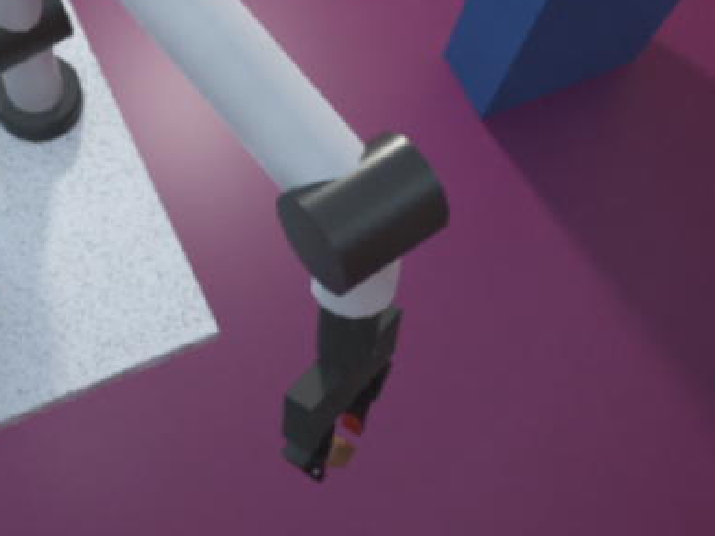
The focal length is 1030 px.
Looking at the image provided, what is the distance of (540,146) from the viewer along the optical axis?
2.251 metres

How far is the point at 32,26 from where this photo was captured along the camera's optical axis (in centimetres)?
96.9

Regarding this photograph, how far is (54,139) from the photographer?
3.719ft

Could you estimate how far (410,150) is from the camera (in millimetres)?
652

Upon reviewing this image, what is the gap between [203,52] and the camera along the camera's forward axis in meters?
0.641

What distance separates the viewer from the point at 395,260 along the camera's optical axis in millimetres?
664

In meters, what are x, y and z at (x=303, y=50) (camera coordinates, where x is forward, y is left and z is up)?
(2.246, 0.120, 0.478)

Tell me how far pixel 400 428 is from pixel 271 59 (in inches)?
55.65

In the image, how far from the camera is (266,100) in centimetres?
64.1

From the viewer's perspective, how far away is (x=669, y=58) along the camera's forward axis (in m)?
2.384

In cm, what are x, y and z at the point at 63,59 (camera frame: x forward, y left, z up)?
(114.0, 33.2, 23.5)

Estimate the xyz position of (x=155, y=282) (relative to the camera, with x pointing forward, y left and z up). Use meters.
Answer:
(1.100, 0.218, -0.016)

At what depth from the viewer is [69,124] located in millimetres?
1128
